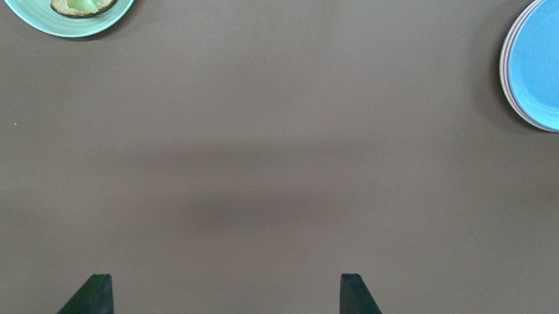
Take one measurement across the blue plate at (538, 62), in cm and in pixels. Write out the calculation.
Actual size ≈ 15.6 cm
Edges: (538, 5), (538, 123)
Size in the image = 123 - 5 = 118 px
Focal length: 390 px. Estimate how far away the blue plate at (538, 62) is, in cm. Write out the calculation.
Depth = focal length × actual size / size in the image = 390 × 15.6 / 118 = 51.6 cm
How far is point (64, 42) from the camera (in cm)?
53.1
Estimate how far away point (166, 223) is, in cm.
57.8
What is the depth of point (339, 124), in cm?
54.9
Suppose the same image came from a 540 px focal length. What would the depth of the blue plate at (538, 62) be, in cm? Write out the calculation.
Depth = focal length × actual size / size in the image = 540 × 15.6 / 118 = 71.4 cm
